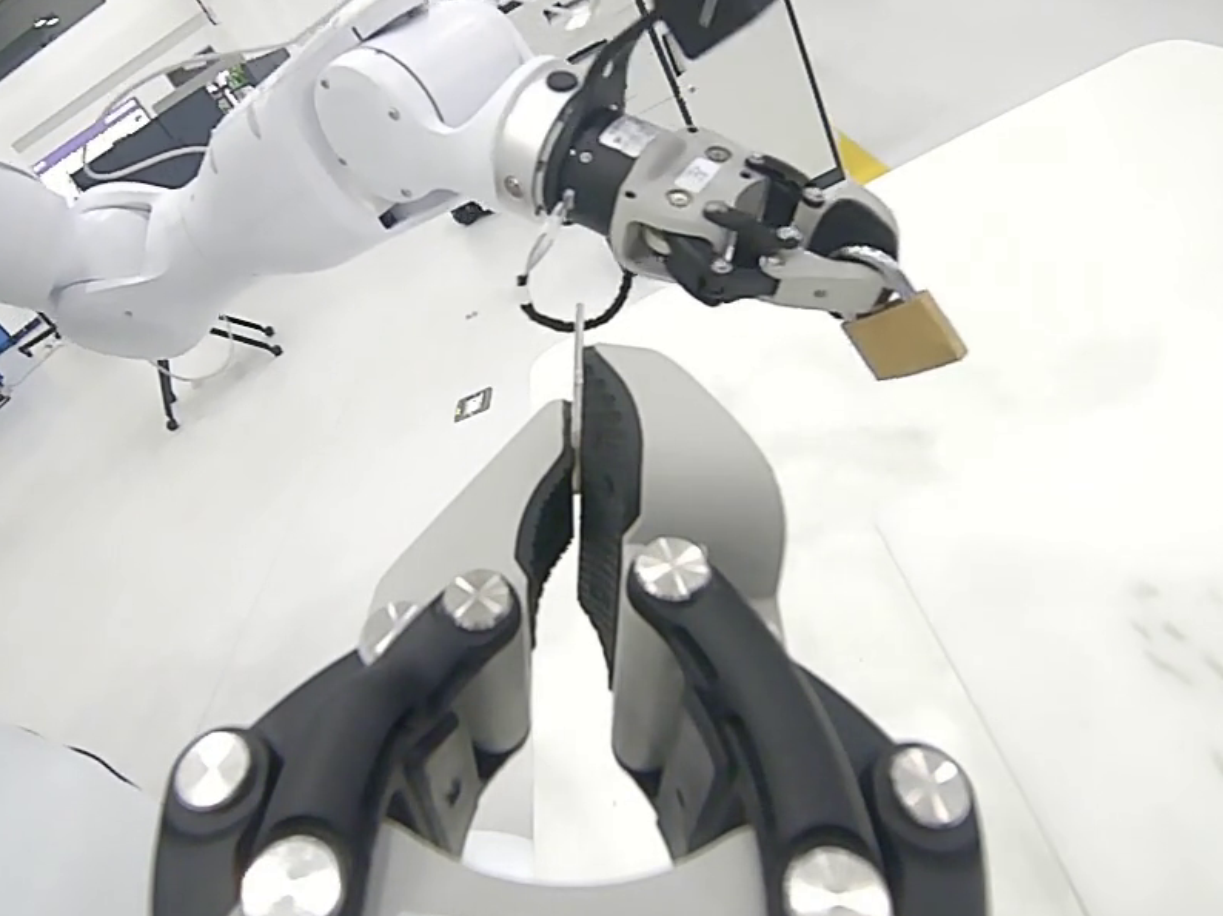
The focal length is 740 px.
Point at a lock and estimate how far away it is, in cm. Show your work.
Location: (904, 334)
Edges: (851, 339), (923, 291)
Apparent size = √((923 − 851)² + (339 − 291)²) = 87 px
Actual size ≈ 3.5 cm
Depth = focal length × actual size / apparent size = 740 × 3.5 / 87 = 29.8 cm
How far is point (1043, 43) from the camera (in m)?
2.104
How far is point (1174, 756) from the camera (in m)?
0.233
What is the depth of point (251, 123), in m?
0.393
